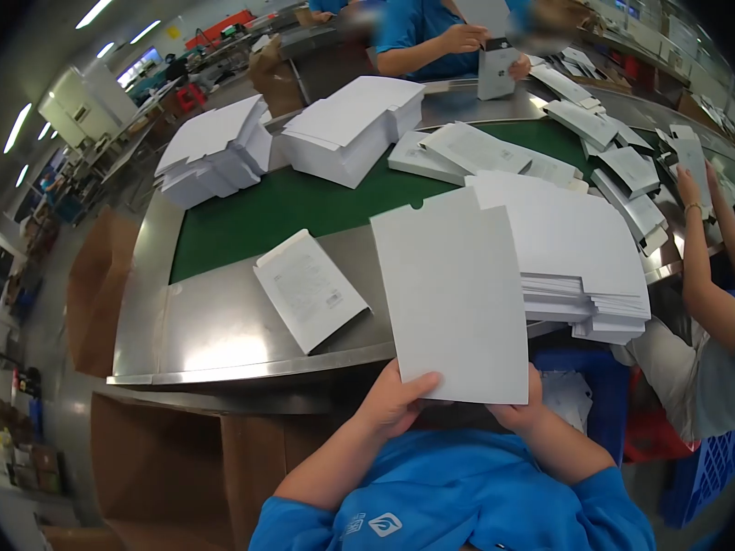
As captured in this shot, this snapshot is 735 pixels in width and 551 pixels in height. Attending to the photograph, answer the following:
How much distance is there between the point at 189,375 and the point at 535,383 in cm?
55.7

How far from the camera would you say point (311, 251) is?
47.8 cm

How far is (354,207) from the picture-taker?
555 mm

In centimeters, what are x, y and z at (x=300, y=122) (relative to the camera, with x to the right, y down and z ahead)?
(-15.0, -35.3, 56.3)

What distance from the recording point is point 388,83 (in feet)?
1.80

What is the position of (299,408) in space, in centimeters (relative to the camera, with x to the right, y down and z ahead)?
(-42.5, 82.4, 157.3)

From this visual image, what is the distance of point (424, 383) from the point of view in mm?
263

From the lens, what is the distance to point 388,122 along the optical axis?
55.9cm

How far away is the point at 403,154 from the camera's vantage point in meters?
0.54

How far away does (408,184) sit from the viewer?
0.55 m

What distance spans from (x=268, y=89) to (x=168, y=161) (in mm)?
1523

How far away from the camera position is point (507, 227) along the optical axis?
209mm

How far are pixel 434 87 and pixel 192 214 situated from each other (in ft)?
2.88

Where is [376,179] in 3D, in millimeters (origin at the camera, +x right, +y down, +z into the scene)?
(20, -199, 563)

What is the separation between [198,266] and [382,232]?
491 millimetres

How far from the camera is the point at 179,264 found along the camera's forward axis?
1.911ft

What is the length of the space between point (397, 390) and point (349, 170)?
417 mm

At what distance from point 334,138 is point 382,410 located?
477mm
